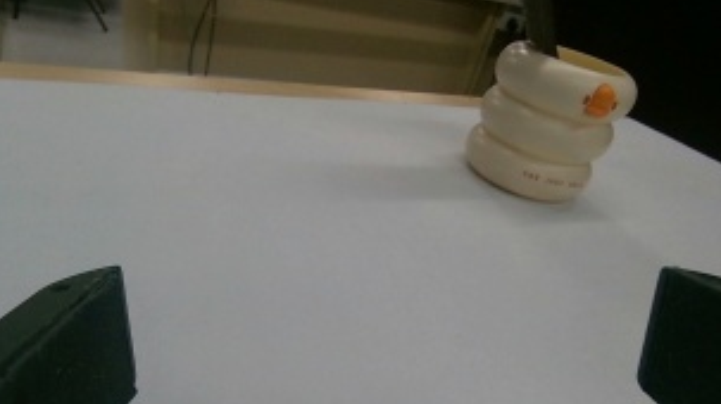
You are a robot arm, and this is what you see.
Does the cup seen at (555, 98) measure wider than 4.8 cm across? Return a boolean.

true

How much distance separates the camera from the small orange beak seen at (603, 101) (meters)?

0.346 m

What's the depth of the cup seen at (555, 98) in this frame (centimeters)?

35.5 cm

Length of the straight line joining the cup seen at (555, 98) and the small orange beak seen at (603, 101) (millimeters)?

30 mm

